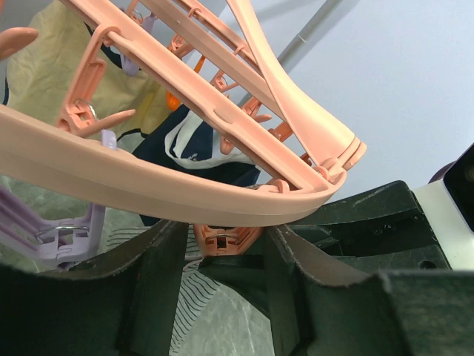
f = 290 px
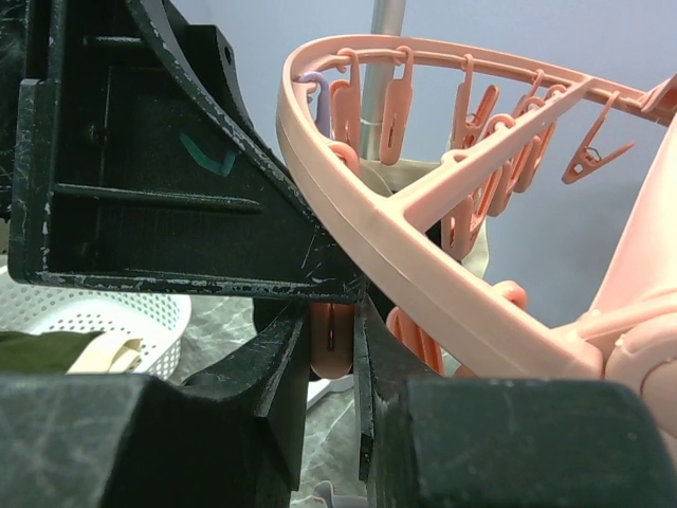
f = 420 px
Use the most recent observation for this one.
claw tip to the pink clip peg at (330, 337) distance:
2 inches.
